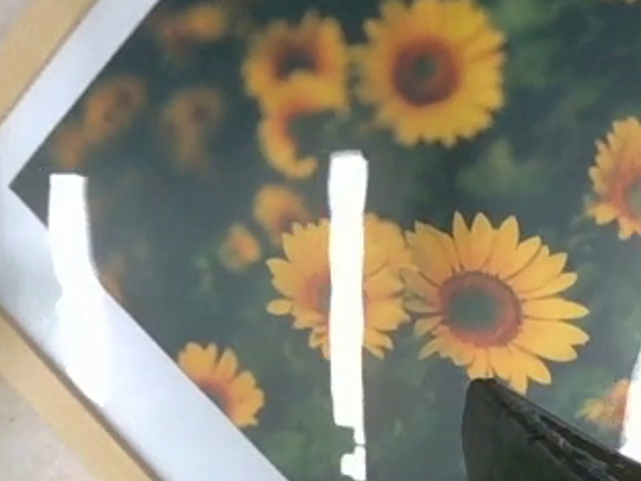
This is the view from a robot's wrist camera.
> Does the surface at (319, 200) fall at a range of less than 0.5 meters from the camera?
yes
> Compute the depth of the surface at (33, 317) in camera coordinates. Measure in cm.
40.8
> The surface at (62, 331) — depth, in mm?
406
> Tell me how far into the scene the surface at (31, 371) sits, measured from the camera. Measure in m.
0.409
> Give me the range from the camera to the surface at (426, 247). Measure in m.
0.363
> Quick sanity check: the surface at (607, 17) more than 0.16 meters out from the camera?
yes
